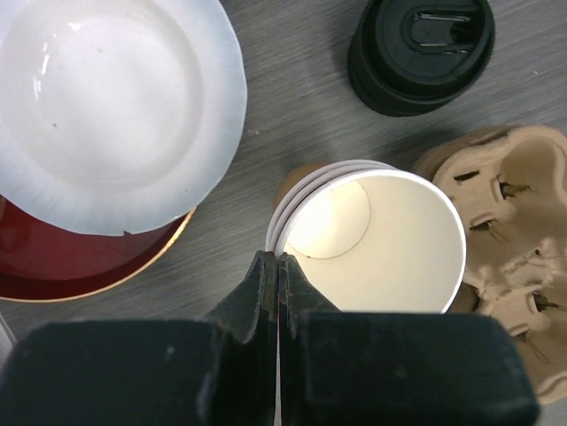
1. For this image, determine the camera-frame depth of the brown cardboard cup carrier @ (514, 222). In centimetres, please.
about 27.3 centimetres
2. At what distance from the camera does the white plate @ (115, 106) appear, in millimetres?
about 273 millimetres
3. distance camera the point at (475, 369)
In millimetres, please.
about 31 millimetres
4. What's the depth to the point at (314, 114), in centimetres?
about 29.3 centimetres
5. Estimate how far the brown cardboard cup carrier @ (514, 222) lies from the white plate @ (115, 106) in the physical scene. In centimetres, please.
about 32.9 centimetres
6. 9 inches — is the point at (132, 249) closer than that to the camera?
no
